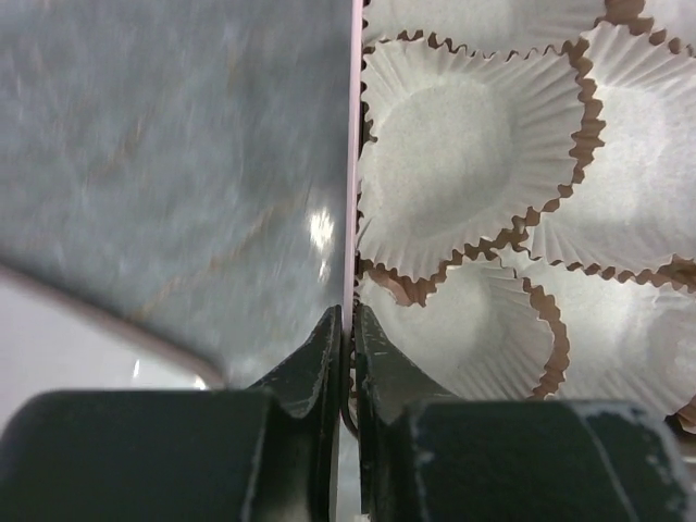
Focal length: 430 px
Please tell me the depth of the spot at <524, 282> as seen from the camera. No need to be exact.
Answer: Approximately 151 millimetres.
Q: distance between the spot at <404, 289> and the spot at <524, 282>? No need to be exact.
Answer: Approximately 44 millimetres.
Work out how far the spot at <598, 322> is from the camera's viewpoint. No need to be exact.
Answer: Approximately 159 millimetres.
Check which of the spot at <556, 410> and the spot at <670, 48> is farther from the camera.
Answer: The spot at <670, 48>.
